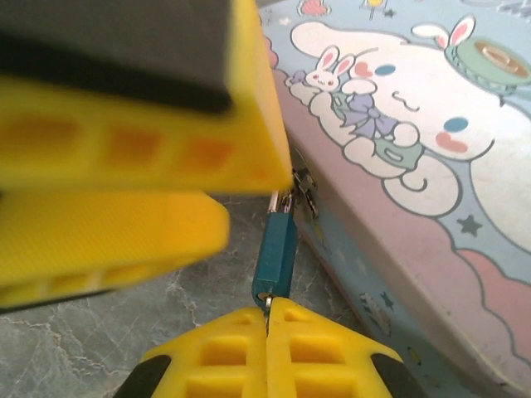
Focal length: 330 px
Question: How deep is the padlock at (276, 249) relative to the fingertips, in the gripper's pointing direction in centimetres? Format: JSON
Answer: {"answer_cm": 1.7}

Question: Compute the lateral displacement of the padlock at (276, 249) from the center of the fingertips. I need it in centimetres. Format: JSON Count left as positive.
Answer: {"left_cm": -0.2}

Question: You're looking through the wrist camera. How would you move to aim straight at the key at (267, 303) in centimetres? Format: JSON Count left and down as positive.
Answer: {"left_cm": 0.1, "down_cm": -0.6}

